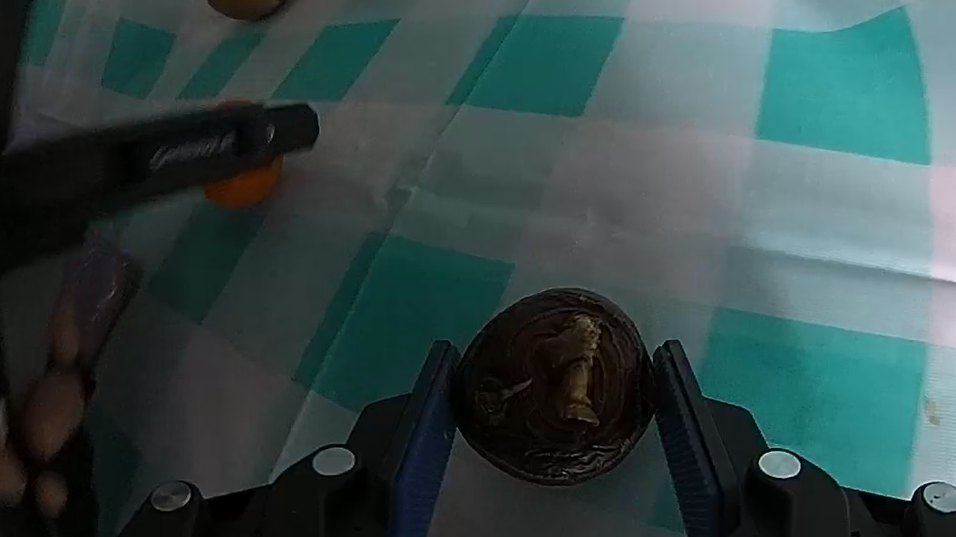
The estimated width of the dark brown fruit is 39 mm.
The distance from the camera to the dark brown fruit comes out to 98 mm.
